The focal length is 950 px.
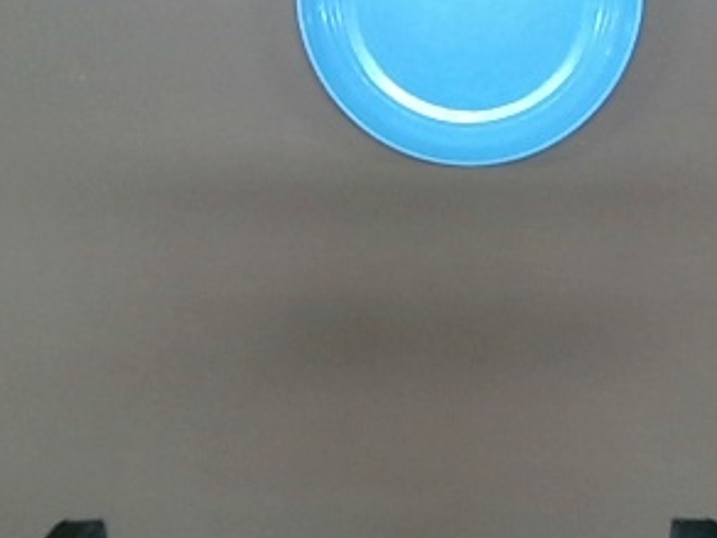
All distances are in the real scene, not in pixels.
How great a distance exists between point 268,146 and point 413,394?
7.30 inches

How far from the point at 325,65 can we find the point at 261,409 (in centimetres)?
23.2

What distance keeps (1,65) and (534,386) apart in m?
0.39

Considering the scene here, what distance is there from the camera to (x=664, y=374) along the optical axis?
1.999 feet

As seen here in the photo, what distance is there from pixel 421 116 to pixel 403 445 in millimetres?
220

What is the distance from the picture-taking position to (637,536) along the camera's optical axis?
64.6 cm

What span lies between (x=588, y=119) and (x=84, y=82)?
1.006 ft

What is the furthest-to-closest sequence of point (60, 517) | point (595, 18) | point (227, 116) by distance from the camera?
point (60, 517) → point (227, 116) → point (595, 18)

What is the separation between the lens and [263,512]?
0.66 metres

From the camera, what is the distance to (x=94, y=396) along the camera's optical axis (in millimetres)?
650

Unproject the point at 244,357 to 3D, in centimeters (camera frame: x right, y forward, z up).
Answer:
(-7.2, 63.2, -5.6)

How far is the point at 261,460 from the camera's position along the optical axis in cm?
65.3

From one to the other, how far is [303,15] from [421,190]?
0.422 feet

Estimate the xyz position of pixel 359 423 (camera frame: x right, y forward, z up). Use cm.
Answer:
(0.2, 63.8, -10.0)

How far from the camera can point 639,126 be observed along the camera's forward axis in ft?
1.85

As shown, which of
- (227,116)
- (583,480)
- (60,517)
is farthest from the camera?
(60,517)

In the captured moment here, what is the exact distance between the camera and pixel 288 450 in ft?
2.13

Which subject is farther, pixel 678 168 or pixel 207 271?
pixel 207 271

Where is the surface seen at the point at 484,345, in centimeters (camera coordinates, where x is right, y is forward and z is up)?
(8.2, 61.4, -4.8)

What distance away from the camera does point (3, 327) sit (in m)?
0.64

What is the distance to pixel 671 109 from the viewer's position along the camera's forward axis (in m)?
0.56

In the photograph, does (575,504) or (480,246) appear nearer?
(480,246)

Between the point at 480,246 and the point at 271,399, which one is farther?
the point at 271,399
